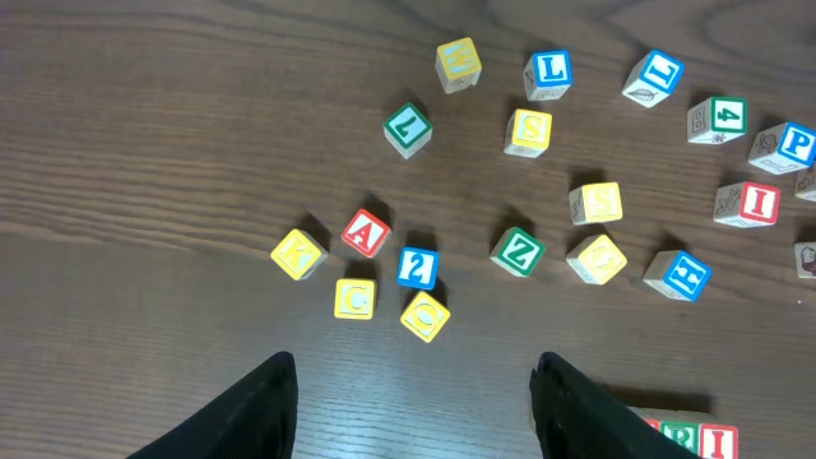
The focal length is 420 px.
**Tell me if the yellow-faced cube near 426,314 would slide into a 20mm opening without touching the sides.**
No.

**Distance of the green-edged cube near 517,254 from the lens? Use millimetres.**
Approx. 328mm.

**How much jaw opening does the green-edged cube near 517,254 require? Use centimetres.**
Approx. 3.4cm.

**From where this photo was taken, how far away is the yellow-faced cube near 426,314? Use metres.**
Approx. 0.324m.

